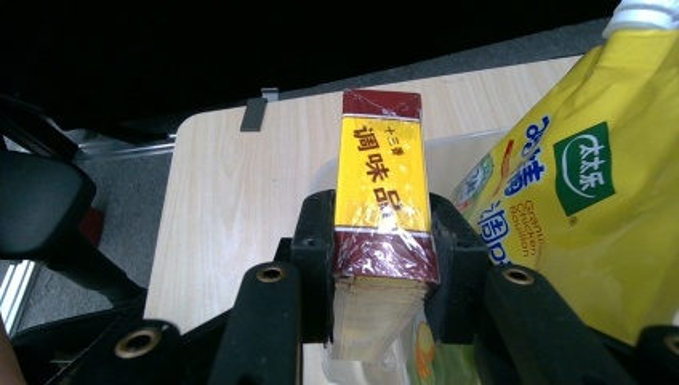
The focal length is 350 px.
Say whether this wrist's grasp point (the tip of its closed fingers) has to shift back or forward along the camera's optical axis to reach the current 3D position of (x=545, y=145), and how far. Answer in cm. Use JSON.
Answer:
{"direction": "forward", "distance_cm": 2.3}

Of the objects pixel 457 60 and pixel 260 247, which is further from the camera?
pixel 457 60

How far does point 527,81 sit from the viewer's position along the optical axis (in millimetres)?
356

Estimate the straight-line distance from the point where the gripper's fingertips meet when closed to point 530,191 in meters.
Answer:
0.071

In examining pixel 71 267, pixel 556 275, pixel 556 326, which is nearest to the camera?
pixel 556 326

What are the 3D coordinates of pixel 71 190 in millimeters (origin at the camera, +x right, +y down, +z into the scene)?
(-228, -2, 294)

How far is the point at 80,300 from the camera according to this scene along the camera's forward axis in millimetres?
1022

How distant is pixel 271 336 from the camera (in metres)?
0.053

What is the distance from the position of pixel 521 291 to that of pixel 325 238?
0.039 meters

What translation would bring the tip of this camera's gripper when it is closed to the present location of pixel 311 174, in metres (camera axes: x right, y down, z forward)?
(-0.035, -0.024, 0.219)

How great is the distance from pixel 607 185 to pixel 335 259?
9.1 centimetres

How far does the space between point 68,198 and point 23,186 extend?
1.65 inches

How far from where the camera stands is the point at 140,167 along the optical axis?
1.212 metres

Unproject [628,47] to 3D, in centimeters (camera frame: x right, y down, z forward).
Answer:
(10.0, -5.0, 11.9)

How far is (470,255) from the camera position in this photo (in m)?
0.072

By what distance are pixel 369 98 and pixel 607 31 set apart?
0.100 metres

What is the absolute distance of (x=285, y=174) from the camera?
1.099 feet

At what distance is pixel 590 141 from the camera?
0.388 ft

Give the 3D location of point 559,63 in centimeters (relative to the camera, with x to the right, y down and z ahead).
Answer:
(23.0, -13.5, 36.1)

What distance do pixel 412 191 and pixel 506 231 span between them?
0.080 meters

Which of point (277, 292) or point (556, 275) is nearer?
point (277, 292)

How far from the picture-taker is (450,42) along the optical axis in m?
0.957

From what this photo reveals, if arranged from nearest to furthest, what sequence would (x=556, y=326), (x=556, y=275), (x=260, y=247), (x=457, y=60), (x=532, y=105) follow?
(x=556, y=326) < (x=556, y=275) < (x=260, y=247) < (x=532, y=105) < (x=457, y=60)

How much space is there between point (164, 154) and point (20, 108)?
0.403 m

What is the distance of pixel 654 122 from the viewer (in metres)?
0.100

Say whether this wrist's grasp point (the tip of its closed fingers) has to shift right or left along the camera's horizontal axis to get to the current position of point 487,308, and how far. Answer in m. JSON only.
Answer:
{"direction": "right", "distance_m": 0.021}

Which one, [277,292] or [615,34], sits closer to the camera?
[277,292]
